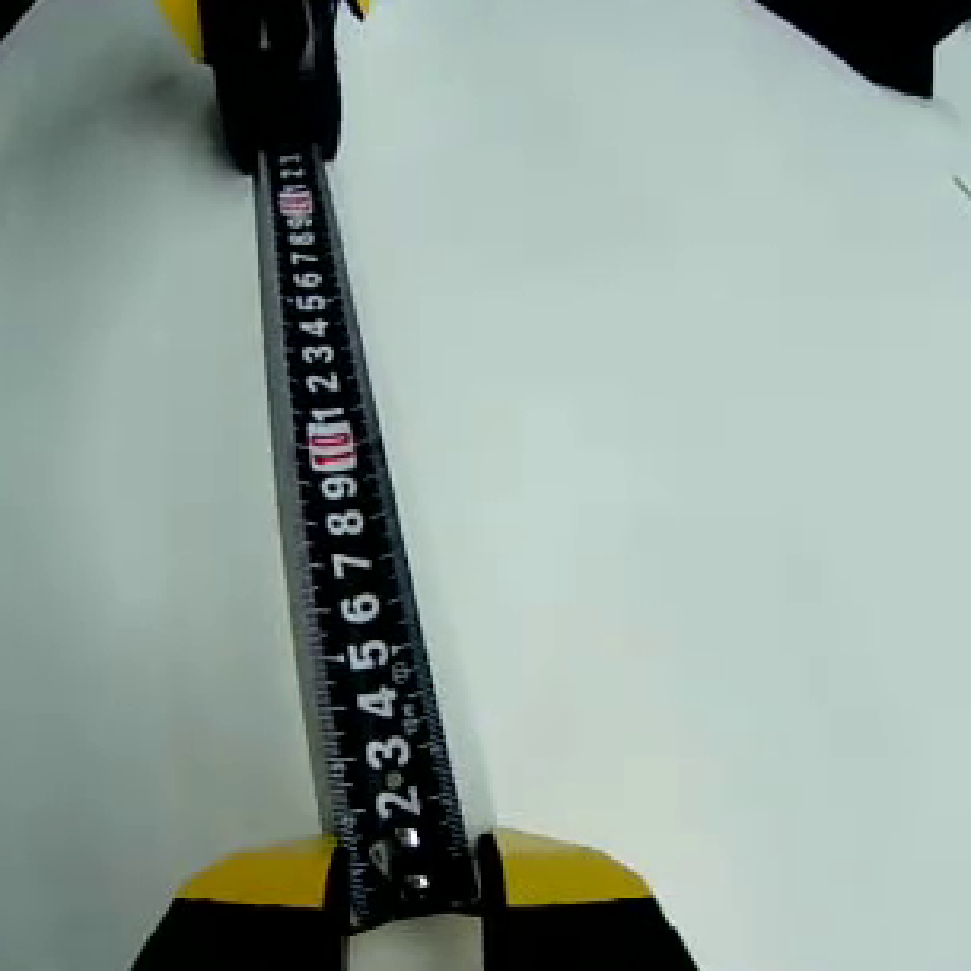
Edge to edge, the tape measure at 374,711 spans 0.9in.
